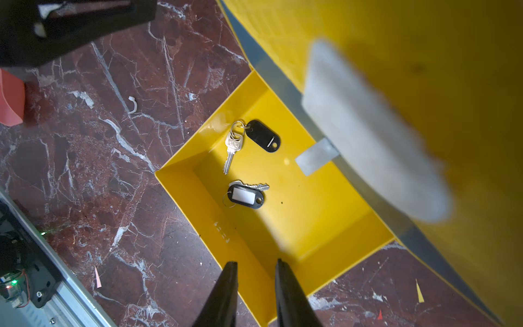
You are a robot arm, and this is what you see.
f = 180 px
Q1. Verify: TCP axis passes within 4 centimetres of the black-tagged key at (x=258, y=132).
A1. Yes.

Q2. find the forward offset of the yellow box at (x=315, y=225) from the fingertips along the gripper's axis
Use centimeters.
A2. 10.6 centimetres.

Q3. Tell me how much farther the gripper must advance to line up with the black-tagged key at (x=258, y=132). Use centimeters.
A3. 16.0 centimetres.

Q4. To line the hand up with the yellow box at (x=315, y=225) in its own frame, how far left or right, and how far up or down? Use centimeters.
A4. Right: 7.1 centimetres; down: 7.3 centimetres.

